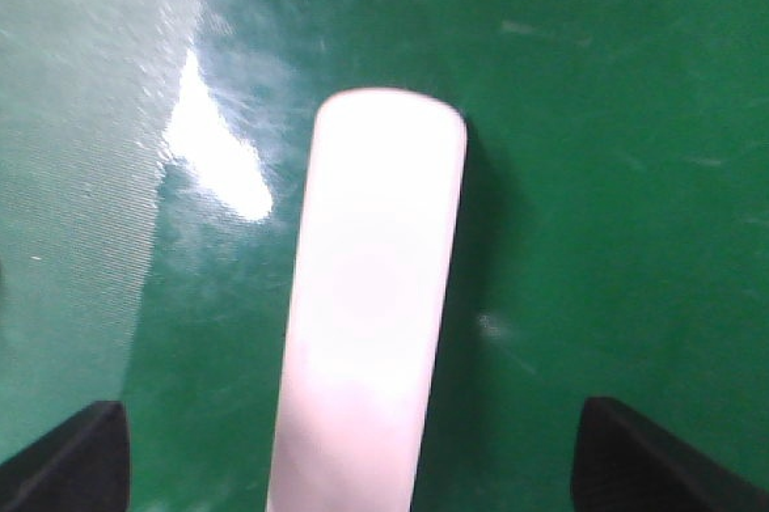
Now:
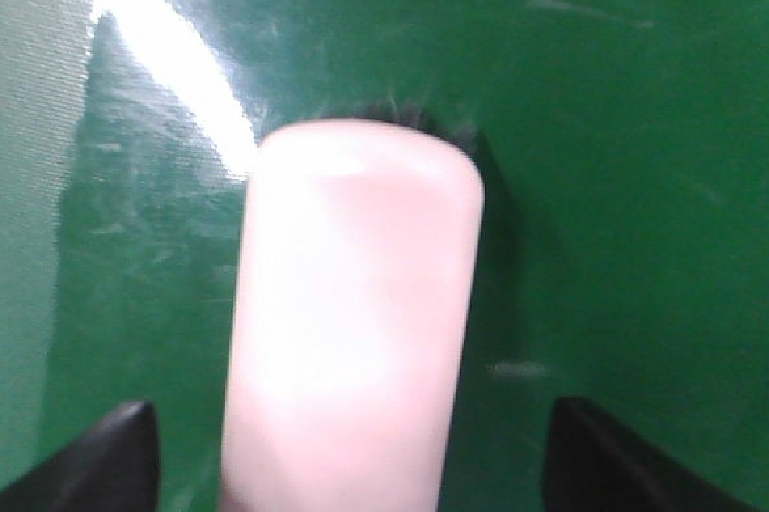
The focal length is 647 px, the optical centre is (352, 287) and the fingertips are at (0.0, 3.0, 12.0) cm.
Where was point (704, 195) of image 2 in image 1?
[631, 164]
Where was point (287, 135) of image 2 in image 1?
[338, 99]
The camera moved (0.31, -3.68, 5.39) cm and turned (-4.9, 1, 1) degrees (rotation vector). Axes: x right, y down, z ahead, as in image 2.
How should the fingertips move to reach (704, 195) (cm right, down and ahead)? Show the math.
In image 1: (631, 164)
Lens distortion: small
Without the rotation = (631, 164) rotated by (4.9, -1, -1) degrees = (621, 102)
Disparity in y = 102 - 195 = -93 px
Pixels from centre = 102 - 287 = -185 px
Depth = (focal length * move down - pixels from centre * move ahead) / disparity = (647 * (-3.68) - (-185) * 5.39) / (-93) = (-2380.96 - (-997.15)) / (-93) = -1383.81 / (-93) = 14.9 cm
Right of the camera = (x - centre x) * depth / focal length = (704 - 352) * 14.9 / 647 = 8.1 cm
Down from the camera = (y - centre y) * depth / focal length = (195 - 287) * 14.9 / 647 = -2.1 cm
Offset = (right, down, depth) - fingertips = (8.1, -2.1, 14.9) - (0.0, 3.0, 12.0) = (8.1, -5.1, 2.9) cm
Between the fingers? no
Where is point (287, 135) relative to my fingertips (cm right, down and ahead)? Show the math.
In image 1: (338, 99)
Lens distortion: small
Without the rotation = (338, 99) rotated by (4.9, -1, -1) degrees = (322, 38)
Disparity in y = 38 - 135 = -97 px
Pixels from centre = 38 - 287 = -249 px
Depth = (focal length * move down - pixels from centre * move ahead) / disparity = (647 * (-3.68) - (-249) * 5.39) / (-97) = (-2380.96 - (-1342.11)) / (-97) = -1038.85 / (-97) = 10.7 cm
Right of the camera = (x - centre x) * depth / focal length = (287 - 352) * 10.7 / 647 = -1.1 cm
Down from the camera = (y - centre y) * depth / focal length = (135 - 287) * 10.7 / 647 = -2.5 cm
Offset = (right, down, depth) - fingertips = (-1.1, -2.5, 10.7) - (0.0, 3.0, 12.0) = (-1.1, -5.5, -1.3) cm
Between the fingers? no
